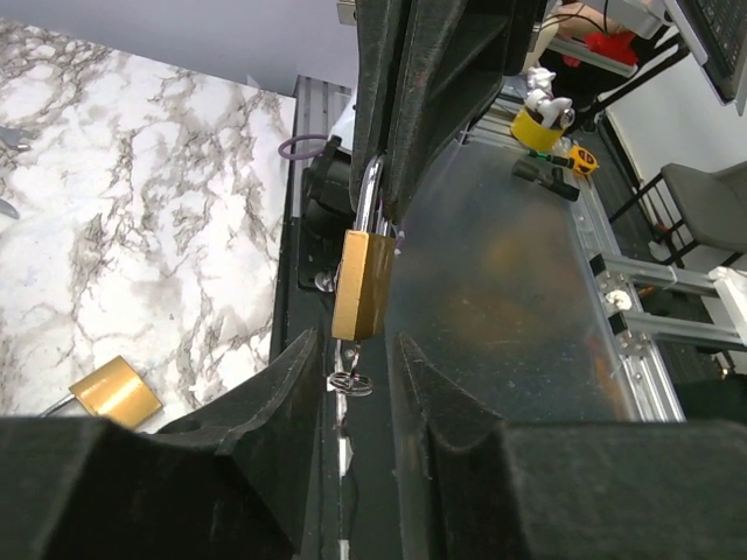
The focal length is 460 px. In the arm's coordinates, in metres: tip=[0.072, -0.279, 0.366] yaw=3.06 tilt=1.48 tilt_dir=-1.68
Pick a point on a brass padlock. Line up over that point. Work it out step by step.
Brass padlock: pixel (364, 277)
Where the gripper would land: (357, 343)
Offset right in the picture ≈ -0.007 m
Offset up in the picture ≈ 0.006 m
Picture right, in the arm's axes = (cos(yaw), sin(yaw)) = (cos(3.06), sin(3.06)) = (-0.997, 0.082)
Picture up, in the arm's axes = (-sin(yaw), cos(yaw)) = (-0.082, -0.997)
Move = offset right × picture right + offset up × picture up = -0.007 × (-0.997, 0.082) + 0.006 × (-0.082, -0.997) = (0.006, -0.007) m
Target = tip + move = (0.072, -0.279) + (0.006, -0.007) = (0.078, -0.286) m
Length of the move = √(0.006² + (-0.007)²) = 0.009 m
Already lined up (within 0.02 m)? 0.009 < 0.02, so yes
